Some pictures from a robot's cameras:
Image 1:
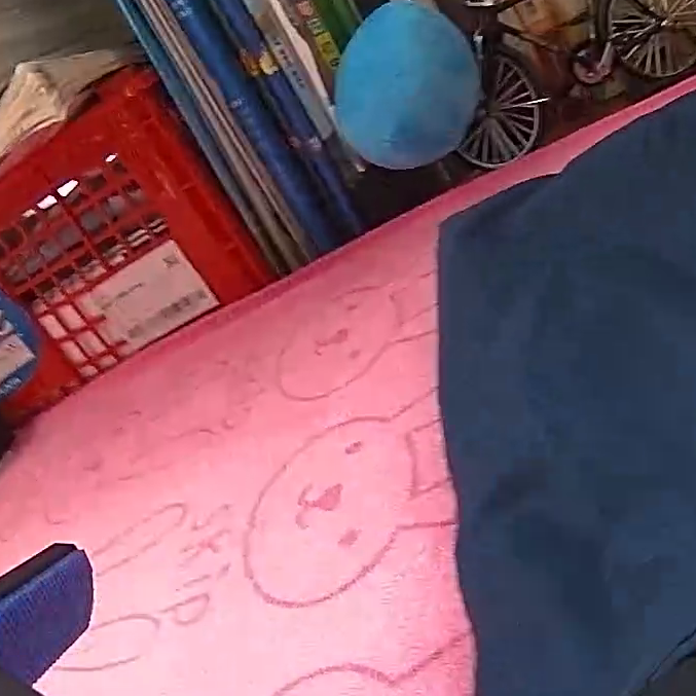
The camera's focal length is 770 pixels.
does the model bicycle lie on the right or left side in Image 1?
Right.
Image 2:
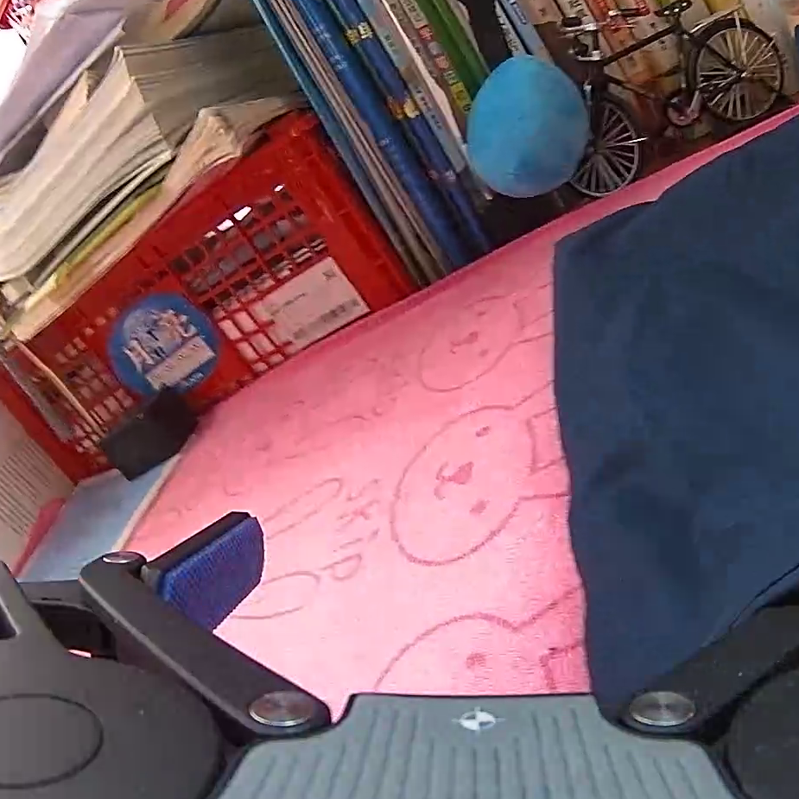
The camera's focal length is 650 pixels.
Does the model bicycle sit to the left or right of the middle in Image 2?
Right.
